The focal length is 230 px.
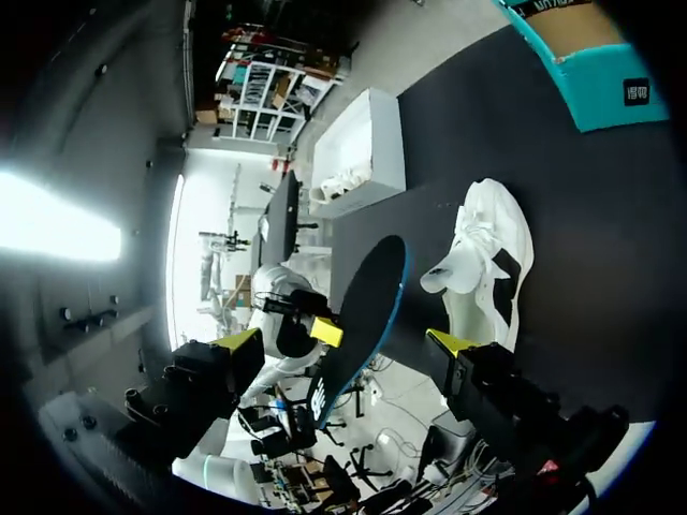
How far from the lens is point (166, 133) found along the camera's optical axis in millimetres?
2944

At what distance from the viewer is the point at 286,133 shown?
4.801m

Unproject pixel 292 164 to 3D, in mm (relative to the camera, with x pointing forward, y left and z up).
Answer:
(4928, 1227, 2059)

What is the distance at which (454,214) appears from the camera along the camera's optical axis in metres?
0.384

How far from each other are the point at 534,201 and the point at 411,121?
1.186 feet

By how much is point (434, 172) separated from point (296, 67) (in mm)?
3390

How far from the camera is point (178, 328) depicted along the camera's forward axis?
358.0cm

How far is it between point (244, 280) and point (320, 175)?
3.780 meters

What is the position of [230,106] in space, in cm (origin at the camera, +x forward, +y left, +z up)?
(303.9, 204.0, 259.8)

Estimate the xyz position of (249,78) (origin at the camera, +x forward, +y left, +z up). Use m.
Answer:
(2.469, 1.453, 2.649)

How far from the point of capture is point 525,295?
25.4 centimetres

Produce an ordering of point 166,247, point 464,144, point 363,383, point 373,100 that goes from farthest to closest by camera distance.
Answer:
1. point 166,247
2. point 363,383
3. point 373,100
4. point 464,144

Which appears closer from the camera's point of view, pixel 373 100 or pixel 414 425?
pixel 373 100

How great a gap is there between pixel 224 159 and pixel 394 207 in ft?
16.167

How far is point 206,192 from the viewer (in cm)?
397.5

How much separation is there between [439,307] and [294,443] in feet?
8.227

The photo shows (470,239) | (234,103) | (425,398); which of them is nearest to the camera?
(470,239)

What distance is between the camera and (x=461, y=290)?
21.3 centimetres

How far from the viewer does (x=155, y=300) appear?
10.552ft

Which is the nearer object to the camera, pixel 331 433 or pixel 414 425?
pixel 414 425

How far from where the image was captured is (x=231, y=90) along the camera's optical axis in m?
3.021

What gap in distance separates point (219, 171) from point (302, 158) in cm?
183.3

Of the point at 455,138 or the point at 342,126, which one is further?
the point at 342,126
